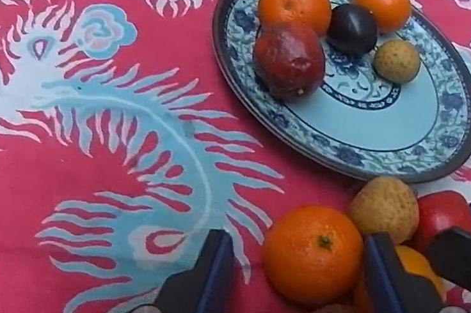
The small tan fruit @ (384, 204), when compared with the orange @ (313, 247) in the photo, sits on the right.
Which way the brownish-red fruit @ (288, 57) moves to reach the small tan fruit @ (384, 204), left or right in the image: right.
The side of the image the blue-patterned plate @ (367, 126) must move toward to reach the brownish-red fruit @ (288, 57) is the left.
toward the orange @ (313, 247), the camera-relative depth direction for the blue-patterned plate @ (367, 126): closer
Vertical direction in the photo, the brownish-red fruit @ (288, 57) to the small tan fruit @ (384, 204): down.
